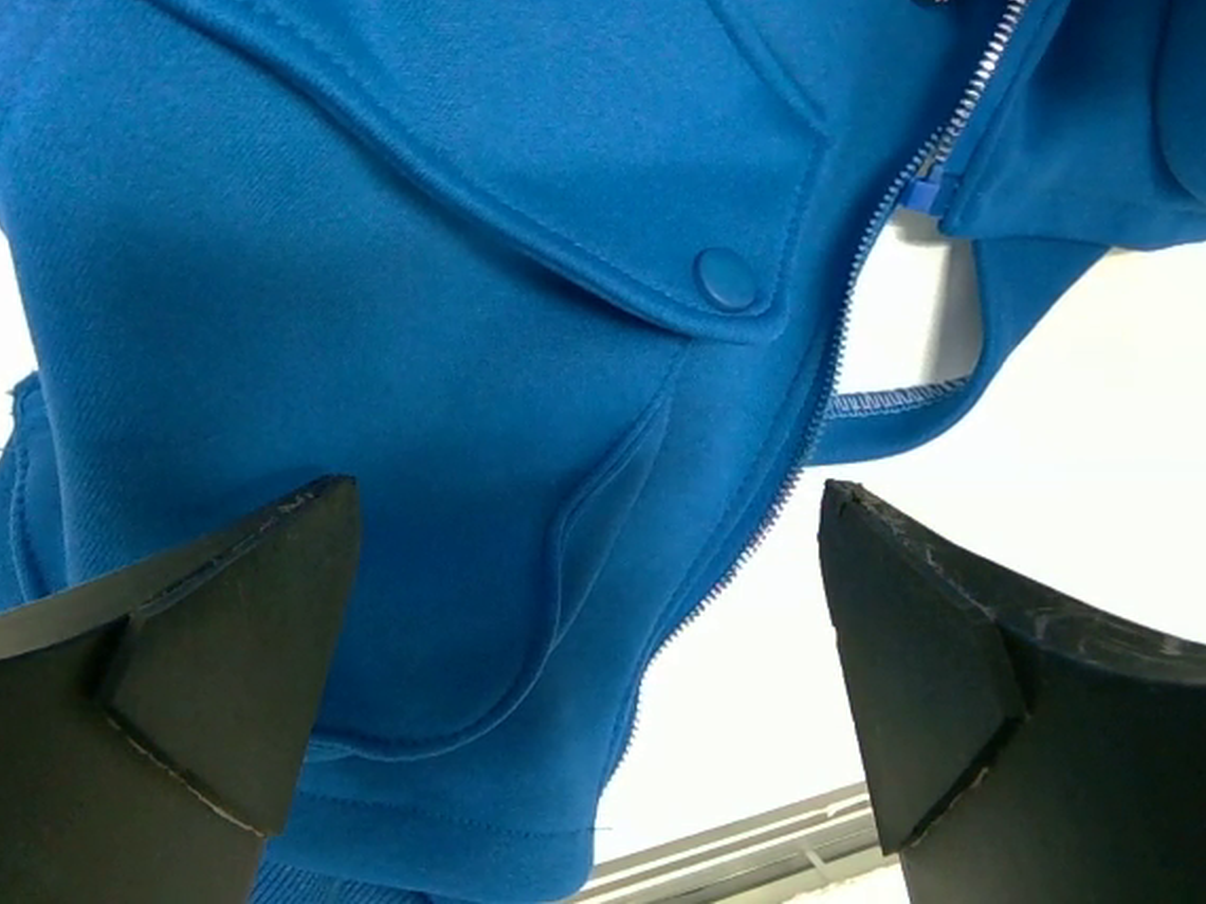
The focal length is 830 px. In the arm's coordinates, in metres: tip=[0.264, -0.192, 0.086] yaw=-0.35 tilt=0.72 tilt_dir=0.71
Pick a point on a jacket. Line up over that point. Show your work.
Jacket: pixel (472, 200)
Going straight down, the gripper lands at: (525, 439)
Error right in the image: about -0.013 m
Error up in the image: about 0.052 m
Image right, in the arm's axes = (cos(yaw), sin(yaw)) = (cos(-0.35), sin(-0.35)) = (0.939, -0.343)
Image up, in the arm's axes = (-sin(yaw), cos(yaw)) = (0.343, 0.939)
Move = error right * image right + error up * image up = -0.013 * (0.939, -0.343) + 0.052 * (0.343, 0.939) = (0.006, 0.053) m
New position = tip + move = (0.264, -0.192) + (0.006, 0.053) = (0.270, -0.139) m
Distance to move = sqrt(0.006^2 + 0.053^2) = 0.053 m
Lined up to begin with (within 0.02 m)? 0.053 >= 0.02, so no
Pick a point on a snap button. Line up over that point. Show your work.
Snap button: pixel (726, 280)
Going straight down, the gripper lands at: (525, 439)
Error right in the image: about 0.043 m
Error up in the image: about 0.034 m
Image right, in the arm's axes = (cos(yaw), sin(yaw)) = (cos(-0.35), sin(-0.35)) = (0.939, -0.343)
Image up, in the arm's axes = (-sin(yaw), cos(yaw)) = (0.343, 0.939)
Move = error right * image right + error up * image up = 0.043 * (0.939, -0.343) + 0.034 * (0.343, 0.939) = (0.052, 0.017) m
New position = tip + move = (0.264, -0.192) + (0.052, 0.017) = (0.316, -0.175) m
Distance to move = sqrt(0.052^2 + 0.017^2) = 0.055 m
Lined up to begin with (within 0.02 m)? 0.055 >= 0.02, so no
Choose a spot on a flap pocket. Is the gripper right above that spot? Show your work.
Flap pocket: pixel (530, 47)
Going straight down, the gripper lands at: (525, 439)
Error right in the image: about -0.002 m
Error up in the image: about 0.078 m
Image right, in the arm's axes = (cos(yaw), sin(yaw)) = (cos(-0.35), sin(-0.35)) = (0.939, -0.343)
Image up, in the arm's axes = (-sin(yaw), cos(yaw)) = (0.343, 0.939)
Move = error right * image right + error up * image up = -0.002 * (0.939, -0.343) + 0.078 * (0.343, 0.939) = (0.025, 0.074) m
New position = tip + move = (0.264, -0.192) + (0.025, 0.074) = (0.289, -0.118) m
Distance to move = sqrt(0.025^2 + 0.074^2) = 0.078 m
Lined up (within 0.02 m)? 0.078 >= 0.02, so no
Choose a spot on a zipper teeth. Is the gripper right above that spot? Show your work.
Zipper teeth: pixel (980, 73)
Going straight down, the gripper lands at: (525, 439)
Error right in the image: about 0.117 m
Error up in the image: about 0.080 m
Image right, in the arm's axes = (cos(yaw), sin(yaw)) = (cos(-0.35), sin(-0.35)) = (0.939, -0.343)
Image up, in the arm's axes = (-sin(yaw), cos(yaw)) = (0.343, 0.939)
Move = error right * image right + error up * image up = 0.117 * (0.939, -0.343) + 0.080 * (0.343, 0.939) = (0.137, 0.035) m
New position = tip + move = (0.264, -0.192) + (0.137, 0.035) = (0.401, -0.157) m
Distance to move = sqrt(0.137^2 + 0.035^2) = 0.141 m
Lined up (within 0.02 m)? 0.141 >= 0.02, so no
